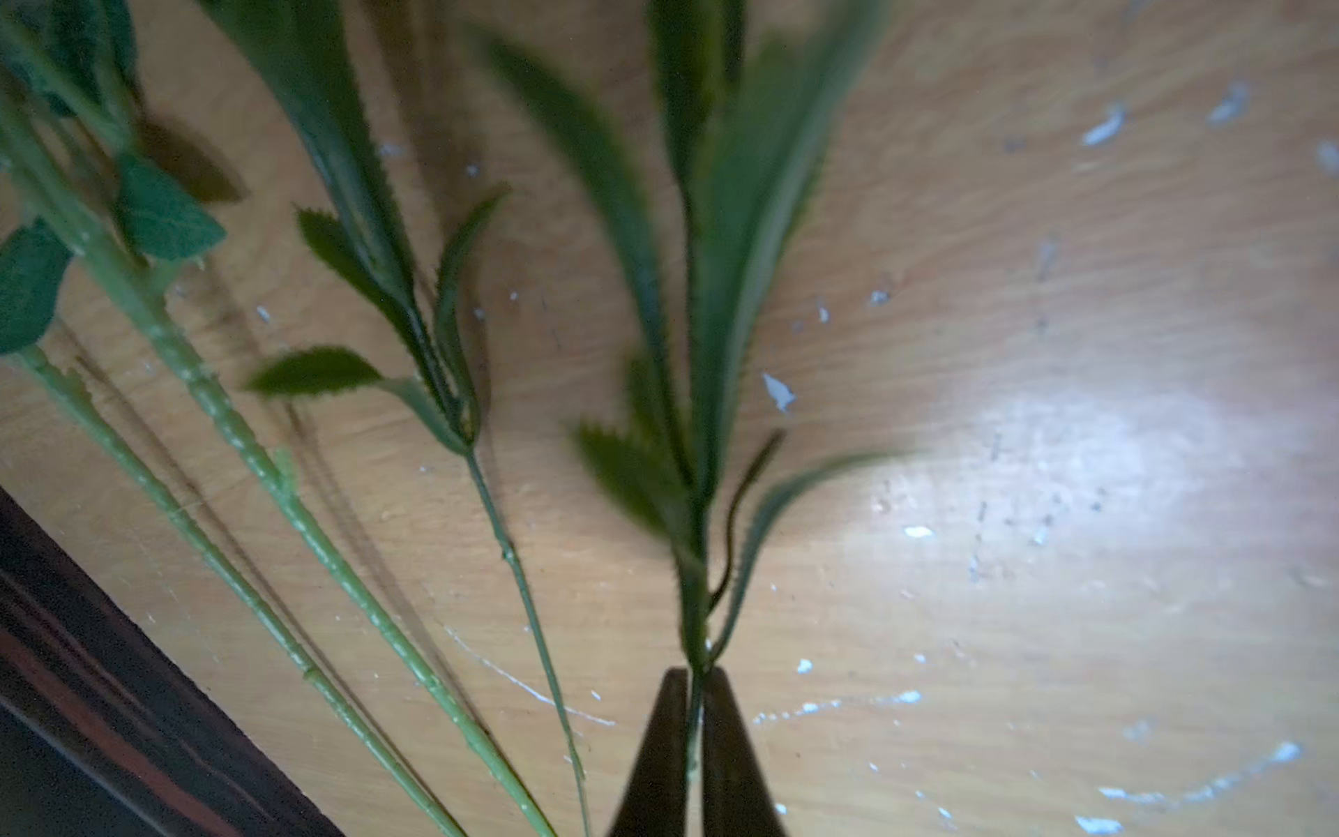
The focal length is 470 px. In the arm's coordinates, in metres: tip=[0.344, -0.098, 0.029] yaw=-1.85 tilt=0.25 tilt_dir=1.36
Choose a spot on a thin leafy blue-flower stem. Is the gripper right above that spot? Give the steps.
Thin leafy blue-flower stem: pixel (691, 609)
Where the gripper would land: (706, 610)
Offset right in the image ≈ -0.004 m
Offset up in the image ≈ -0.001 m
Image right, in the arm's axes = (cos(yaw), sin(yaw)) = (cos(-1.85), sin(-1.85)) = (-0.276, -0.961)
Image up, in the arm's axes = (-sin(yaw), cos(yaw)) = (0.961, -0.276)
Move = offset right × image right + offset up × image up = -0.004 × (-0.276, -0.961) + (-0.001) × (0.961, -0.276) = (0.000, 0.004) m
Target = tip + move = (0.344, -0.098) + (0.000, 0.004) = (0.344, -0.094) m
Distance to move = √(0.000² + 0.004²) = 0.004 m
Lined up (within 0.02 m)? 0.004 < 0.02, so yes
